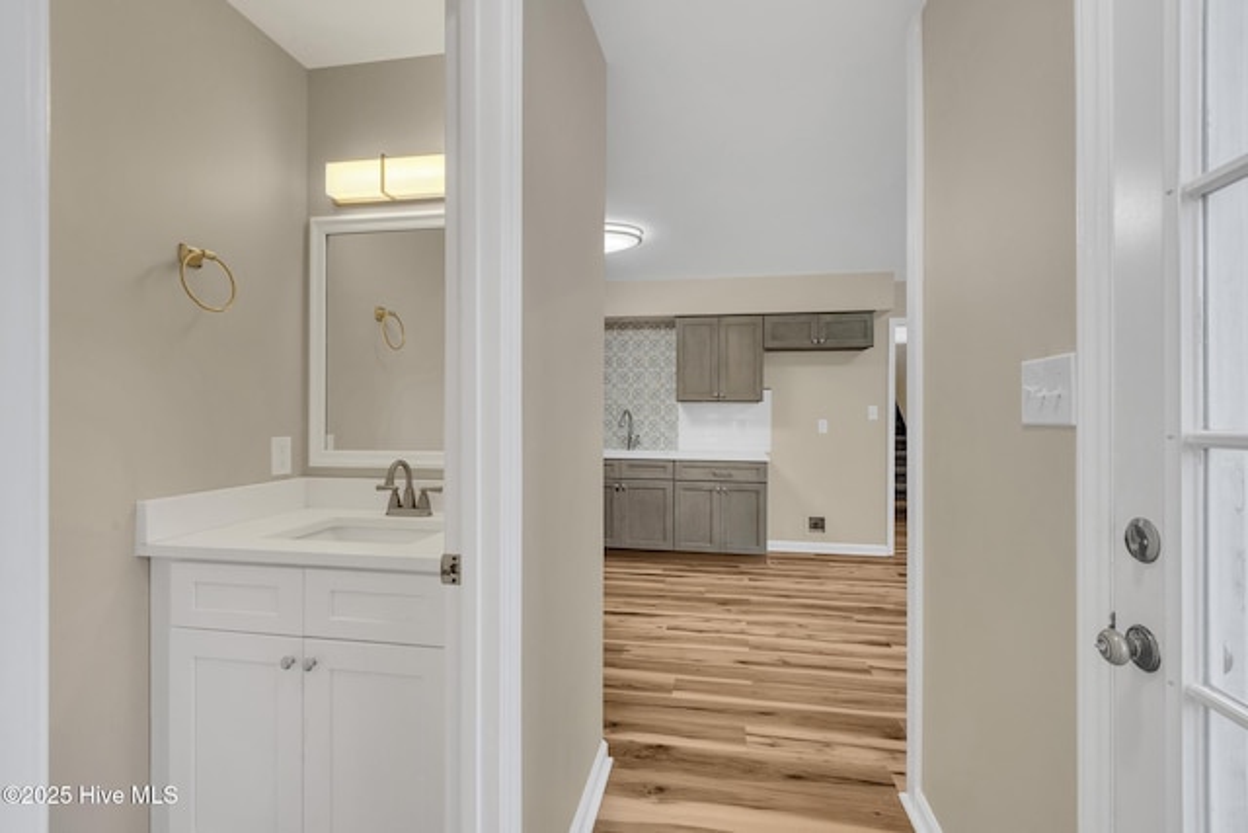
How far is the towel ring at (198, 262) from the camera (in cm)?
157.9
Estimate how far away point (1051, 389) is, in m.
1.01
